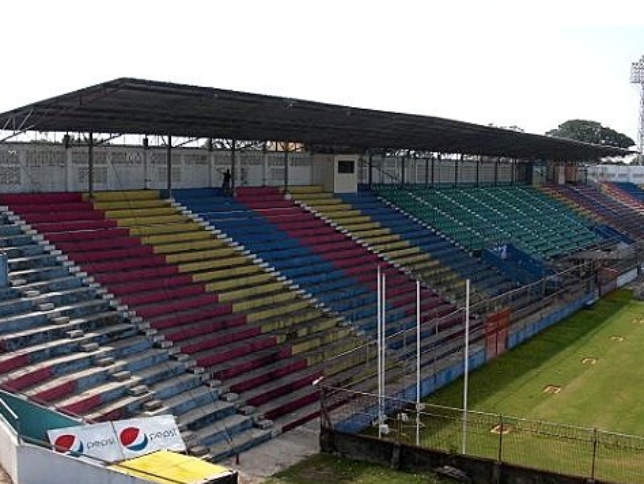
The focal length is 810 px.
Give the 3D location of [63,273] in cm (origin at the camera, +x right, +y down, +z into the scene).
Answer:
(-624, 77, 1930)

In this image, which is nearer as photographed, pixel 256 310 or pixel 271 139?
pixel 256 310

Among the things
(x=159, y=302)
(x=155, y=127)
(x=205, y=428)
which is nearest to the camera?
(x=205, y=428)

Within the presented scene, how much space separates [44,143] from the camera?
2382cm

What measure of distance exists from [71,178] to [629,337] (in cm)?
1892

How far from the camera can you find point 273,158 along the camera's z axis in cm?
3339

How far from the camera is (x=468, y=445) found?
16041mm

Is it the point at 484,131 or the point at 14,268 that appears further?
the point at 484,131

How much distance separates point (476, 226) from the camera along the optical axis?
39076 millimetres

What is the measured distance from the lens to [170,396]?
656 inches

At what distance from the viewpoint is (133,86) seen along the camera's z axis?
58.8 feet

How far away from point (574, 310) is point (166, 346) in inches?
757

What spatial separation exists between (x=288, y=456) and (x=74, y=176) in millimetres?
12676

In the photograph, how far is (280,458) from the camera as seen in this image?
15713 mm

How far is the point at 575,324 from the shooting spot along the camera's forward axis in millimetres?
29753

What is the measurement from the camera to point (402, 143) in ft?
117

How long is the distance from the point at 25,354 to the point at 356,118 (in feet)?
47.5

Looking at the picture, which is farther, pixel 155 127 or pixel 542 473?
pixel 155 127

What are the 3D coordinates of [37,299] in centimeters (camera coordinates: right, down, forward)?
(-626, 127, 1759)

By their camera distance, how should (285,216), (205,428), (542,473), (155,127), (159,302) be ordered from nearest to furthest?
(542,473) < (205,428) < (159,302) < (155,127) < (285,216)

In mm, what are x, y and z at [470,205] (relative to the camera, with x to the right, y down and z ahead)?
(7781, -1884, 42698)

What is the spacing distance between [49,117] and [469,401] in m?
12.8

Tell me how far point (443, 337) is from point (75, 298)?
11.0m
